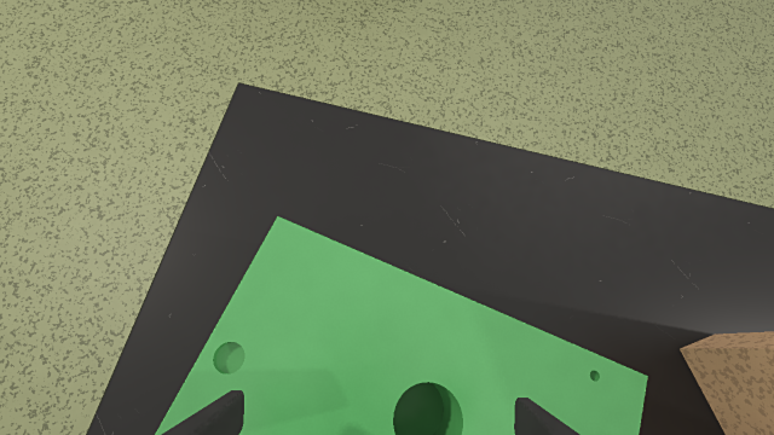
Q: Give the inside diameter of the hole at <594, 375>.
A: 0.5 cm
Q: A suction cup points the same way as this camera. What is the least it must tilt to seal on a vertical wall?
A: 70 deg
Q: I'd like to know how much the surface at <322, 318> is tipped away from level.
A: 0 deg
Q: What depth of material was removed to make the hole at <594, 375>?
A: 0.3 cm
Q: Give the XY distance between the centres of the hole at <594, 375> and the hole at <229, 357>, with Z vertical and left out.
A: 17.0 cm
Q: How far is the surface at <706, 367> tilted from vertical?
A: 0 deg
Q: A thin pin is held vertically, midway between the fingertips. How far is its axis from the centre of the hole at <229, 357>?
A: 6.8 cm
